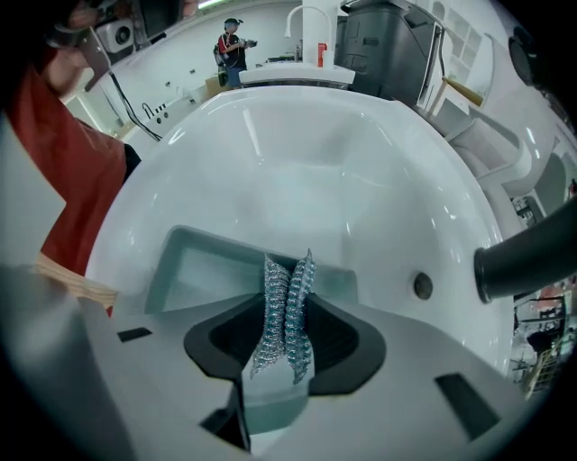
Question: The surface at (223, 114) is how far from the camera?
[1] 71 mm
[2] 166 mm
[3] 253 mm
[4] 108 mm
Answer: [2] 166 mm

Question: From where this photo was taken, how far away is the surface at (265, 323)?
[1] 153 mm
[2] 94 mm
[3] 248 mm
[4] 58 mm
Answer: [2] 94 mm

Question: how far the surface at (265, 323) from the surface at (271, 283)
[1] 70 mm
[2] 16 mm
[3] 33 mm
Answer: [3] 33 mm

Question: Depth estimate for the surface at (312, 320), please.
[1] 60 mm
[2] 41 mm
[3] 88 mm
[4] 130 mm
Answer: [3] 88 mm

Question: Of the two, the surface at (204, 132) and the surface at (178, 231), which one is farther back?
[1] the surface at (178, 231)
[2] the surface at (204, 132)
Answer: [2] the surface at (204, 132)

